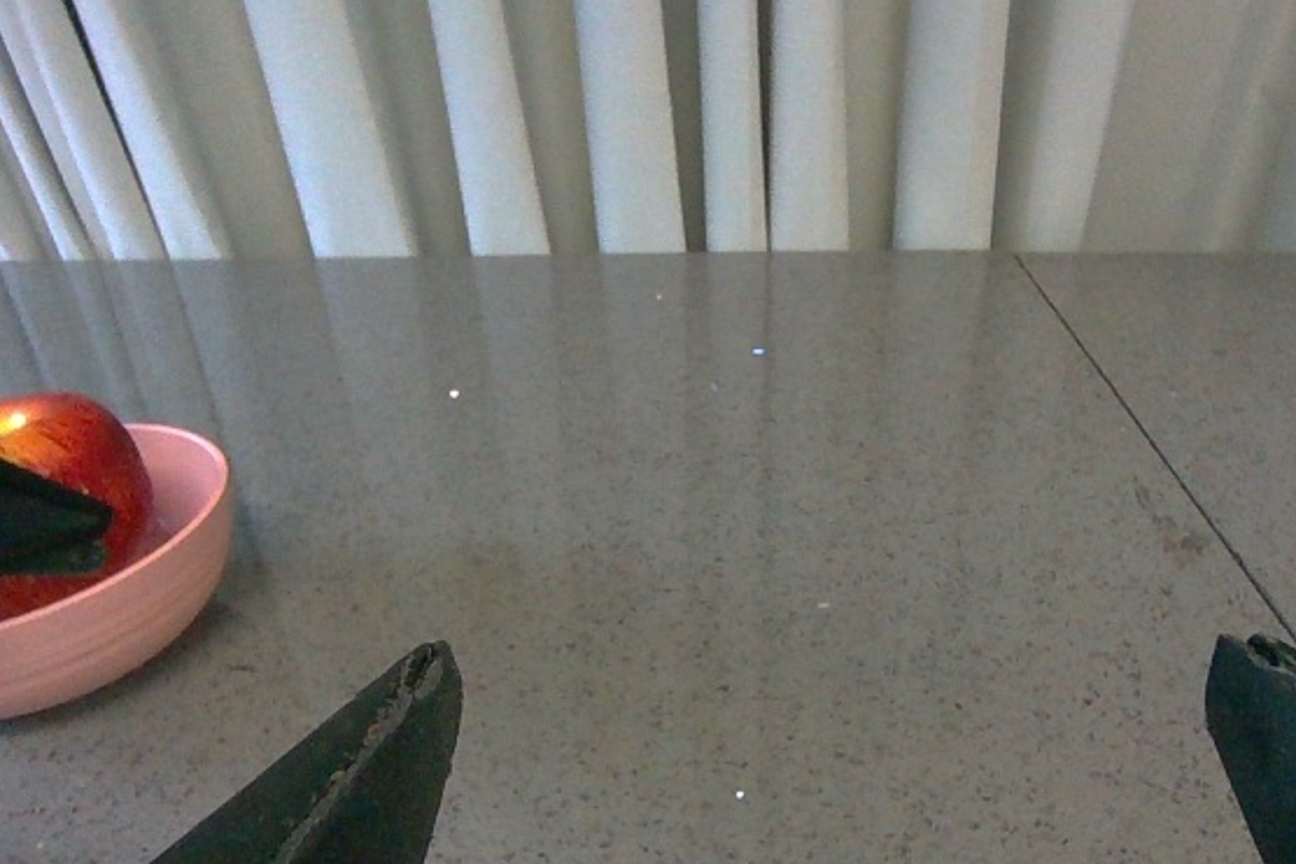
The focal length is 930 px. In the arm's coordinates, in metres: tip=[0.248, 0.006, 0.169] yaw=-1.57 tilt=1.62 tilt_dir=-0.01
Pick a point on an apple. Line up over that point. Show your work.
Apple: pixel (64, 436)
Going straight down, the gripper lands: below the picture
Gap right in the picture ≈ -0.242 m
Gap up in the picture ≈ 0.207 m
Picture right, in the arm's axes = (cos(yaw), sin(yaw)) = (cos(-1.57), sin(-1.57)) = (0.001, -1.000)
Picture up, in the arm's axes = (-sin(yaw), cos(yaw)) = (1.000, 0.001)
Move = gap right × picture right + gap up × picture up = -0.242 × (0.001, -1.000) + 0.207 × (1.000, 0.001) = (0.207, 0.242) m
Target = tip + move = (0.248, 0.006) + (0.207, 0.242) = (0.455, 0.248) m
Length of the move = √(0.207² + 0.242²) = 0.318 m
Lined up already (within 0.02 m)? 0.318 ≥ 0.02, so no
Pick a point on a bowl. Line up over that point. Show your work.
Bowl: pixel (64, 650)
Going straight down, the gripper lands: below the picture
Gap right in the picture ≈ -0.222 m
Gap up in the picture ≈ 0.149 m
Picture right, in the arm's axes = (cos(yaw), sin(yaw)) = (cos(-1.57), sin(-1.57)) = (0.001, -1.000)
Picture up, in the arm's axes = (-sin(yaw), cos(yaw)) = (1.000, 0.001)
Move = gap right × picture right + gap up × picture up = -0.222 × (0.001, -1.000) + 0.149 × (1.000, 0.001) = (0.149, 0.222) m
Target = tip + move = (0.248, 0.006) + (0.149, 0.222) = (0.397, 0.228) m
Length of the move = √(0.149² + 0.222²) = 0.267 m
Lined up already (within 0.02 m)? 0.267 ≥ 0.02, so no
